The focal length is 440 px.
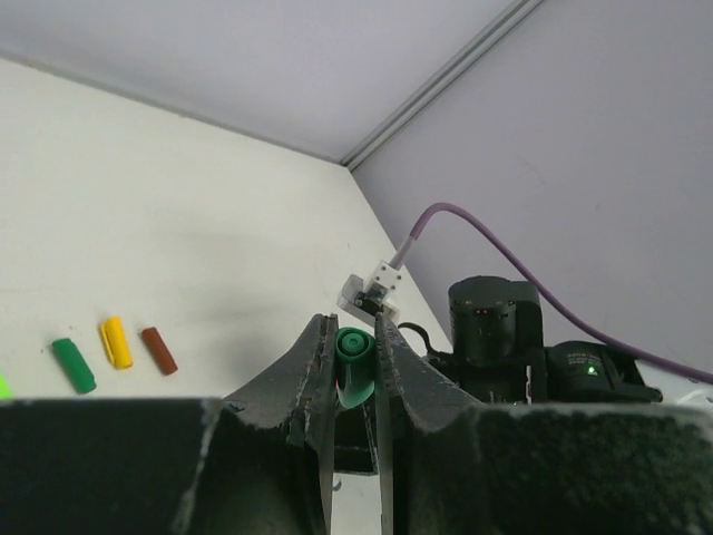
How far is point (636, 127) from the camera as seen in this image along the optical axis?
0.68m

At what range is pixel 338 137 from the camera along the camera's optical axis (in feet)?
2.83

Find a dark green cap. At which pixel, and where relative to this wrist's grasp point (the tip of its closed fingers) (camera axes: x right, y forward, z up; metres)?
(355, 373), offset (0.000, -0.019, -0.012)

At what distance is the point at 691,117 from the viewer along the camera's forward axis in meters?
0.64

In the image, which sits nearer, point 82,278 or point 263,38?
point 82,278

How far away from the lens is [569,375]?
32.9 cm

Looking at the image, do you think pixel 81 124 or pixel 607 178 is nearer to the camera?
pixel 81 124

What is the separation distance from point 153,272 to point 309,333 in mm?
334

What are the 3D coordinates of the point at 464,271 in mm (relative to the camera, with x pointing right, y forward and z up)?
(204, 833, 1)

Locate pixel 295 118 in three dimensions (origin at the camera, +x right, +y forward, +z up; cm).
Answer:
(-10.5, 75.0, 26.3)

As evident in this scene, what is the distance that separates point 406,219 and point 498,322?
1.945ft

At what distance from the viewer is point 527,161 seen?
769 millimetres

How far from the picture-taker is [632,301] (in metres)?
0.69

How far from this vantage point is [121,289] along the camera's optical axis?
37.2cm

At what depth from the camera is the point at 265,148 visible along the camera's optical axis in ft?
2.31

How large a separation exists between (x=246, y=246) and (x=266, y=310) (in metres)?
0.09

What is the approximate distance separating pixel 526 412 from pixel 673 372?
15.18 inches

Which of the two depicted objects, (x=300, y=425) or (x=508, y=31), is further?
(x=508, y=31)
